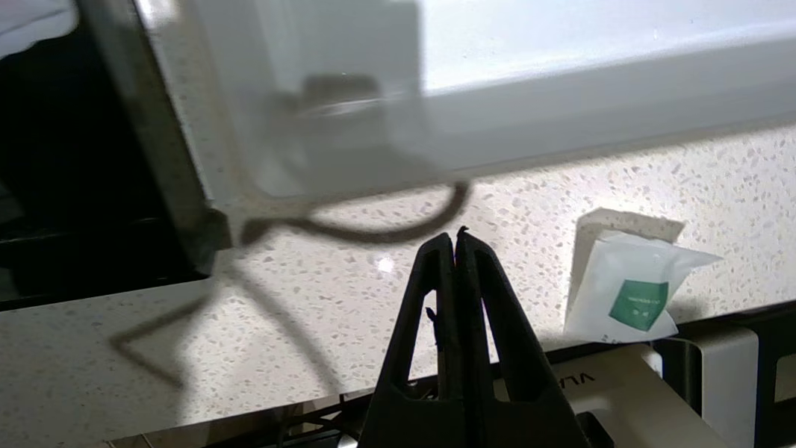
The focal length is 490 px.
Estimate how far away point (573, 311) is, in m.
0.29
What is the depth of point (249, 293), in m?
0.25
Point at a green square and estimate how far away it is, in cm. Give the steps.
Position in the image: (641, 299)
Edge pixels: (630, 325), (648, 282)
Size in pixels = sqrt((648 - 630)**2 + (325 - 282)**2) = 47 px
Real size ~ 2.5 cm
Depth = focal length * real size / size in pixels = 490 * 2.5 / 47 = 26.1 cm
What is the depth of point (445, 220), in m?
0.25
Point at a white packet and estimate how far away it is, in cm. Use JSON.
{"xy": [638, 267], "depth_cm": 25.7}
